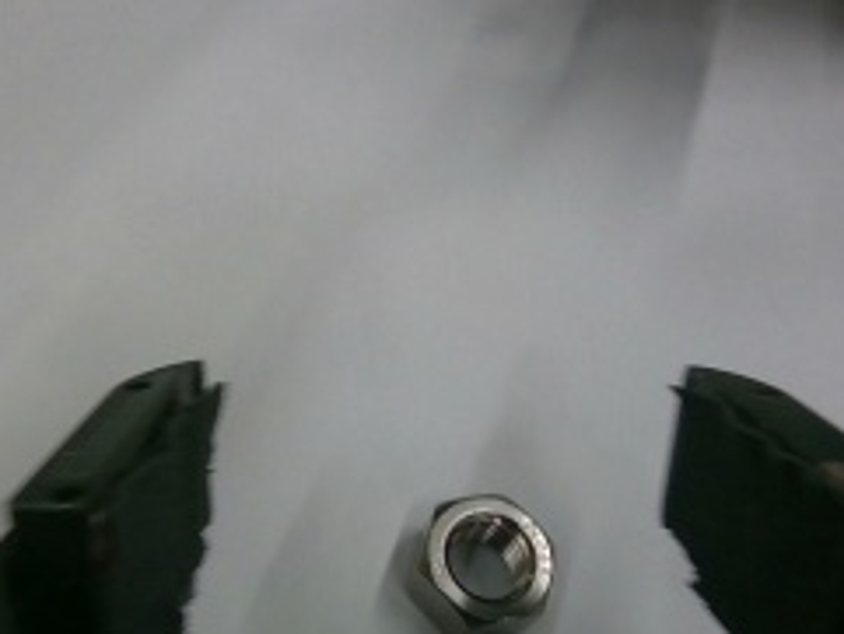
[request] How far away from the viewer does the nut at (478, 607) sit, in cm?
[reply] 11.5
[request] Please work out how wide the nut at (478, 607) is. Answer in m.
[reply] 0.022
